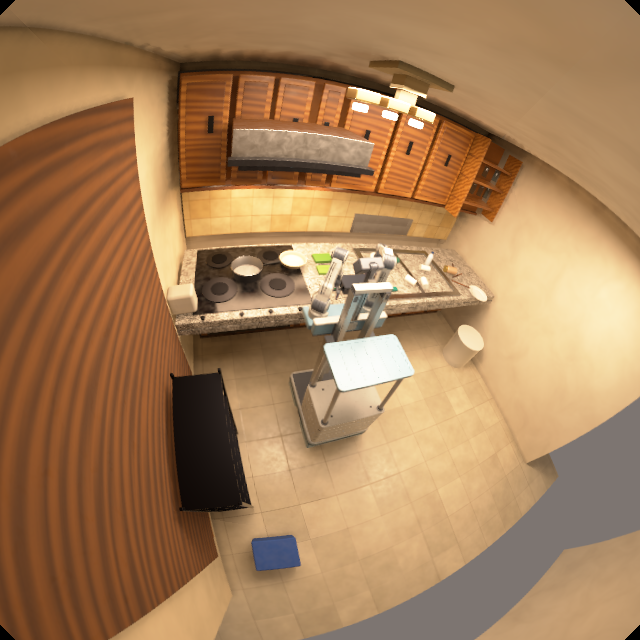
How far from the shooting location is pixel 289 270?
2.247 m

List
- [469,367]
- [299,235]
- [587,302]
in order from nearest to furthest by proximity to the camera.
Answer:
[587,302]
[299,235]
[469,367]

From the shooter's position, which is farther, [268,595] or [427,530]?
[427,530]

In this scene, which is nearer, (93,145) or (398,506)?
(93,145)

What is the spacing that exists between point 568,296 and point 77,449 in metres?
3.395

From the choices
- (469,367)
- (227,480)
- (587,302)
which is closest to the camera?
(227,480)

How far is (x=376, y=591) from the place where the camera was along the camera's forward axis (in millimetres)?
1337

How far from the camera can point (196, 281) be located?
1.962 m

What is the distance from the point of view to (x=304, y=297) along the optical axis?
206.1 centimetres

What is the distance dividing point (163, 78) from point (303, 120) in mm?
1022

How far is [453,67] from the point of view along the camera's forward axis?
516 millimetres

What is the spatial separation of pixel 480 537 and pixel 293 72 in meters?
4.603

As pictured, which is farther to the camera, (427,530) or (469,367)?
(469,367)

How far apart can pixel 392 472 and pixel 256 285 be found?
6.716 feet

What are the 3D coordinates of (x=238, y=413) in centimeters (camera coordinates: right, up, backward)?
(-74.4, -85.4, -225.5)

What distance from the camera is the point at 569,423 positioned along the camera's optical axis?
177.4 cm

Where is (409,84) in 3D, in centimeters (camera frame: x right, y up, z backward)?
(40.5, 106.7, -82.5)

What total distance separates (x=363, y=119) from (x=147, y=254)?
1.741 metres

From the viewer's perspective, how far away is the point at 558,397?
1949 mm

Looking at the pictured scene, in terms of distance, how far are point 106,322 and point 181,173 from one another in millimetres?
1429

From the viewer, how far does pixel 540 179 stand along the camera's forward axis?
1.854m

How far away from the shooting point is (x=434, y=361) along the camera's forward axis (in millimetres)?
3097

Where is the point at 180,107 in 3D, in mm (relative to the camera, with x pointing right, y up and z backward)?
(-909, 1385, -1175)
